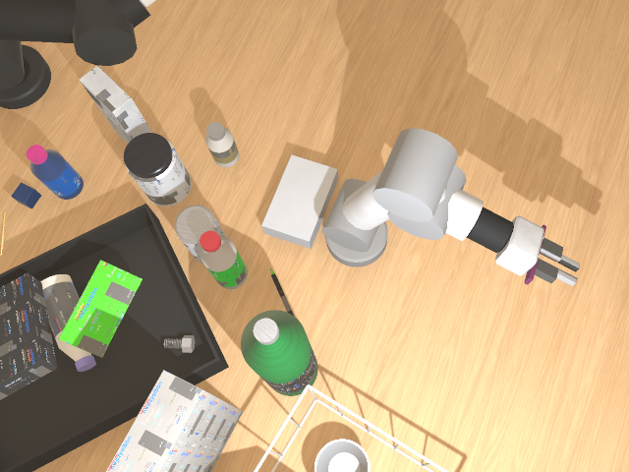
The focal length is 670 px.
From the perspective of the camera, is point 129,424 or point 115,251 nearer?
point 129,424

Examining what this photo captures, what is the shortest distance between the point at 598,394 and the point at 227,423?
0.589 metres

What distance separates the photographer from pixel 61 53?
1.358 meters

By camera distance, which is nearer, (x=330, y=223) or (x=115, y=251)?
(x=330, y=223)

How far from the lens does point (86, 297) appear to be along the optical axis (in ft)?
3.434

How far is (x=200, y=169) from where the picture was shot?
4.102 feet

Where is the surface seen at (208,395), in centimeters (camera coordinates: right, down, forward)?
(-13.4, 20.3, 86.2)

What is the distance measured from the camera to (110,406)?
3.650 feet

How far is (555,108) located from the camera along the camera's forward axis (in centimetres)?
124.3

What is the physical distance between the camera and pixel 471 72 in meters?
1.281

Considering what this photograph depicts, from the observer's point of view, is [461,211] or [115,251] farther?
[115,251]

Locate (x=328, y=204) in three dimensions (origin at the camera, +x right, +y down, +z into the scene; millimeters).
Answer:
(26, -57, 1210)

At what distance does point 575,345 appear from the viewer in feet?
3.589

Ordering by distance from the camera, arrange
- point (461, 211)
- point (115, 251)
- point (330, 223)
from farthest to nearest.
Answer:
point (115, 251) → point (330, 223) → point (461, 211)

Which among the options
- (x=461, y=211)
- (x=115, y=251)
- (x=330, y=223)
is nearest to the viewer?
(x=461, y=211)

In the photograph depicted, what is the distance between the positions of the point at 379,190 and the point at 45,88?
0.807 meters

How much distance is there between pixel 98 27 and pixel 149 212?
0.304m

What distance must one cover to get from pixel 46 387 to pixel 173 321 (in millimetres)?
229

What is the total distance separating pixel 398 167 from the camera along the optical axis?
2.697 feet

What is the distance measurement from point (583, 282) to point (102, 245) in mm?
833

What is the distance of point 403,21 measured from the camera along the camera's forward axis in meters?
1.331

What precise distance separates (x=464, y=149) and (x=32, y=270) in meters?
0.784

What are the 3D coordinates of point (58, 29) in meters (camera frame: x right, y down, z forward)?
(-0.410, -0.330, 1.099)
